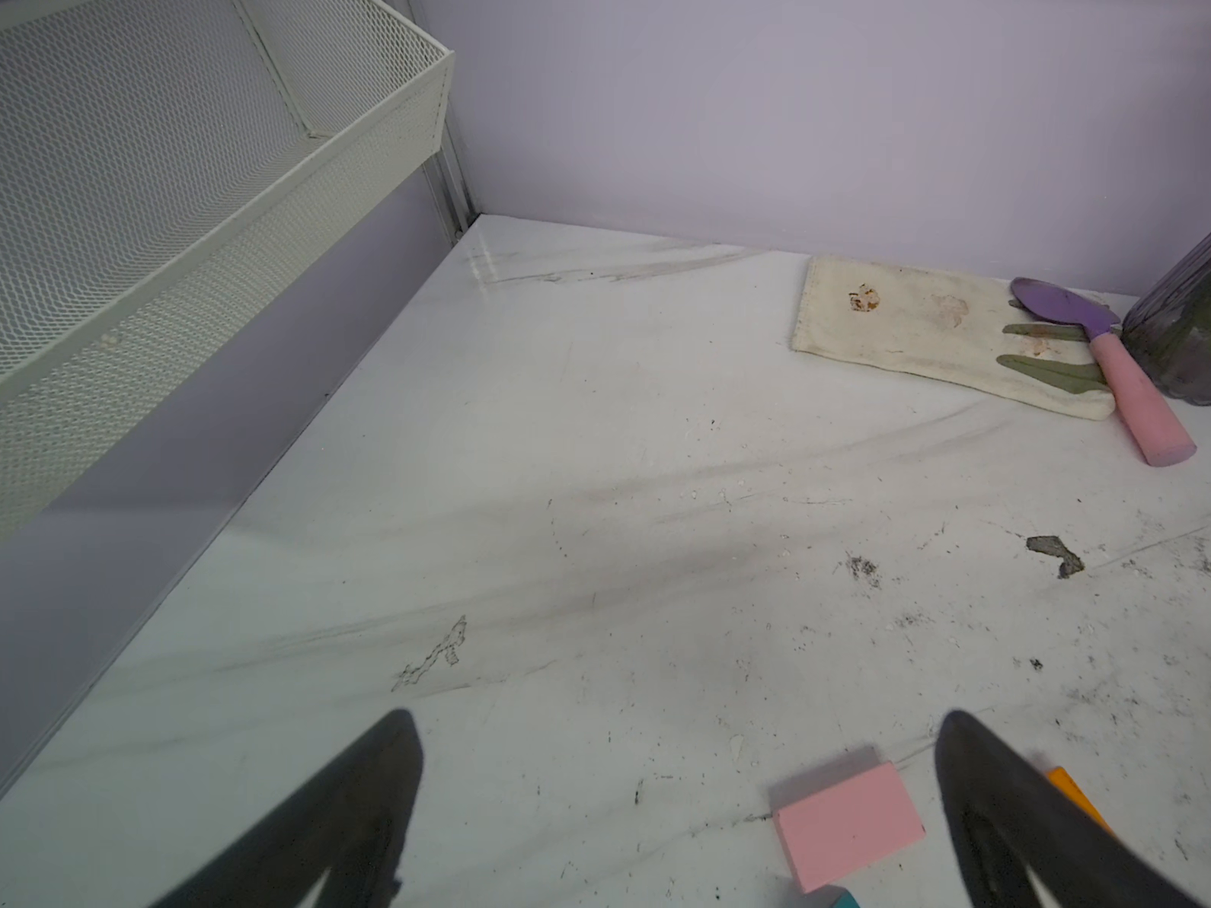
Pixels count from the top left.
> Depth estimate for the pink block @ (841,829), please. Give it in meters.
The depth is 0.227 meters.
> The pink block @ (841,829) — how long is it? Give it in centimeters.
It's 6.1 centimeters long.
